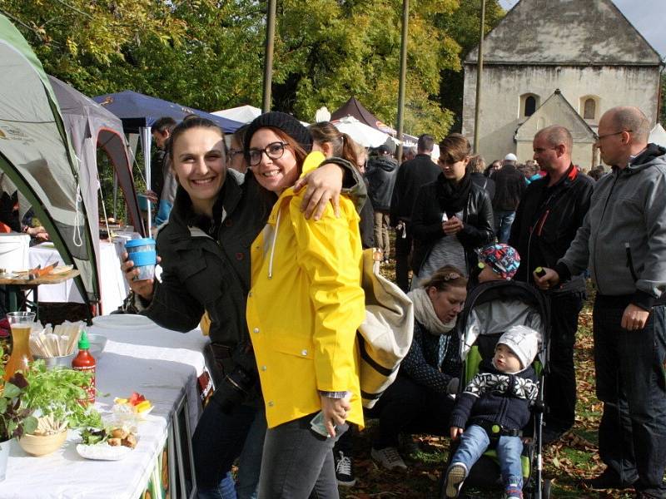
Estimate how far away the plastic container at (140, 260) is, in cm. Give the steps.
Edges: (141, 238), (141, 280)
Actual span ≈ 15.7 cm
Span in pixels = 280 - 238 = 42 px
Focal length ≈ 690 px
Depth = focal length * actual span / span in pixels = 690 * 15.7 / 42 = 257.9 cm
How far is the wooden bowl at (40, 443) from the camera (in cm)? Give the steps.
Edges: (18, 443), (66, 438)
Actual span ≈ 14.0 cm
Span in pixels = sqrt((66 - 18)^2 + (443 - 438)^2) = 48 px
Depth = focal length * actual span / span in pixels = 690 * 14.0 / 48 = 201.2 cm
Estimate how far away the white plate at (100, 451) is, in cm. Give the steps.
Edges: (75, 449), (131, 449)
Actual span ≈ 16.3 cm
Span in pixels = 131 - 75 = 56 px
Depth = focal length * actual span / span in pixels = 690 * 16.3 / 56 = 200.8 cm
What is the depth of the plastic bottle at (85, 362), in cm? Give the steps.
Edges: (87, 334), (87, 400)
Actual span ≈ 23.6 cm
Span in pixels = 400 - 334 = 66 px
Depth = focal length * actual span / span in pixels = 690 * 23.6 / 66 = 246.7 cm
